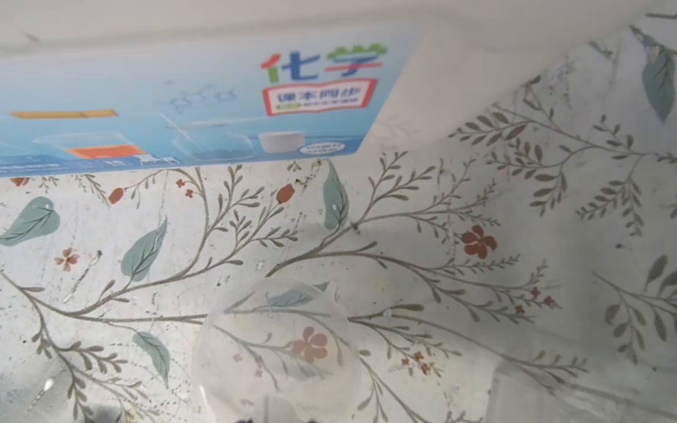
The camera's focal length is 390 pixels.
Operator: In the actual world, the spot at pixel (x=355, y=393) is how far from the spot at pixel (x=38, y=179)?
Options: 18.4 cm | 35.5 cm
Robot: 18.4 cm
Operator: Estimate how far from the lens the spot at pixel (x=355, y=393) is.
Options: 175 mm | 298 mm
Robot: 175 mm
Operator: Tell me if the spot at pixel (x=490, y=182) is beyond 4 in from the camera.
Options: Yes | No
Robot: Yes
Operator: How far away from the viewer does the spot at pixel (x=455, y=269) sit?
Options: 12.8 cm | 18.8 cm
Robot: 18.8 cm
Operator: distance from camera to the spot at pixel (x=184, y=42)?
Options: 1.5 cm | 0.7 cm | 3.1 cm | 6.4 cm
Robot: 6.4 cm
